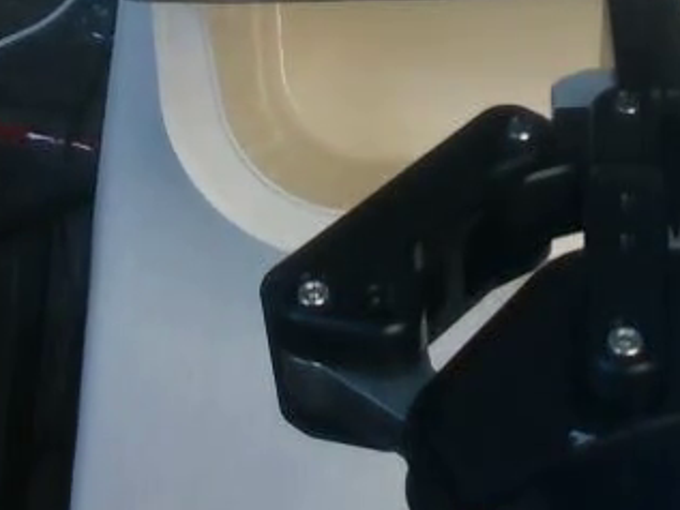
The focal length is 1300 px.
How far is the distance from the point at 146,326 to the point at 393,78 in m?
0.187

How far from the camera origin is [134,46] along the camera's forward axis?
2.218ft

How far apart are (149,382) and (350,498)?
124 millimetres

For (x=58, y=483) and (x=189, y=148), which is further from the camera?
(x=58, y=483)

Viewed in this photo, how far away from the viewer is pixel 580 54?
2.093 ft

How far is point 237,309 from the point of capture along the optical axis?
695 mm

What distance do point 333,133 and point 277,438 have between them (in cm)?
16.7

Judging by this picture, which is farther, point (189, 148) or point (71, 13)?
point (71, 13)

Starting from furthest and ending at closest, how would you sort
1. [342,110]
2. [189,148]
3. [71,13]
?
1. [71,13]
2. [342,110]
3. [189,148]

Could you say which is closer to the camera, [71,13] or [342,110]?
[342,110]

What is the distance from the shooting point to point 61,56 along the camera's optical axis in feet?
4.966

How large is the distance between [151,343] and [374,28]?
20.6cm

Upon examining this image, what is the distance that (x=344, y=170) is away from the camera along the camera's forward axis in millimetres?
625

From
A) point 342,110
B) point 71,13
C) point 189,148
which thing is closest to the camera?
point 189,148

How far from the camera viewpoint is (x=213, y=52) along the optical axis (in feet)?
1.741

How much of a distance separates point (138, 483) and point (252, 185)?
259mm

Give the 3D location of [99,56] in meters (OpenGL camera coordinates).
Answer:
(-0.270, 0.225, -1.506)

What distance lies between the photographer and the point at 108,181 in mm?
699

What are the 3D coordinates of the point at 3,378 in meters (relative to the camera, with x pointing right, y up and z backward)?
(-0.398, -0.146, -1.601)

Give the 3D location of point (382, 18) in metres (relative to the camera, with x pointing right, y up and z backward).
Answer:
(0.022, 0.120, -0.657)

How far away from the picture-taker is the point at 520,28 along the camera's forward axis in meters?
0.644

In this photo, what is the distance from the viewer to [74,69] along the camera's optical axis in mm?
1514
